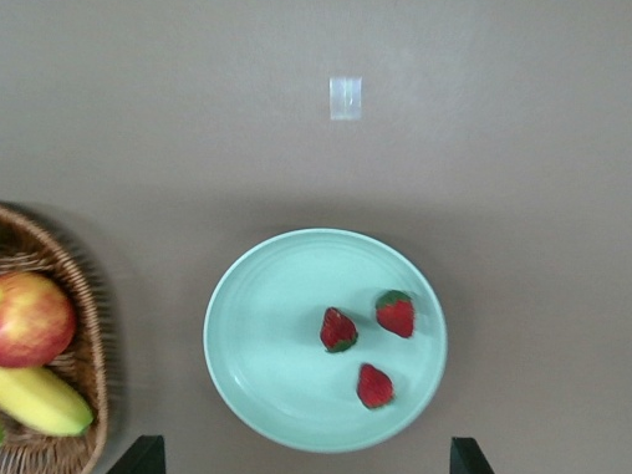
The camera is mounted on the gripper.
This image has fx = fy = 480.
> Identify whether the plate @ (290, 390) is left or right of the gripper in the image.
Left, no doubt.
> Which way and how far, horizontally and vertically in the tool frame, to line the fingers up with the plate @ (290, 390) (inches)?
You'd move 1.3in left and 2.8in down.
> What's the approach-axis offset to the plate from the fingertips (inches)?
Roughly 10.1in ahead of the tips.
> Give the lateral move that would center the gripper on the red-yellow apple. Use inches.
Probably 8.9in left.
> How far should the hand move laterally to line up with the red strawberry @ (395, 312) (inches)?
About 2.1in right.
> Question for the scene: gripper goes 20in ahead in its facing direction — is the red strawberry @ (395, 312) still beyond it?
No.
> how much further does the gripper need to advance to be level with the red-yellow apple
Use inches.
Something like 7.4in.
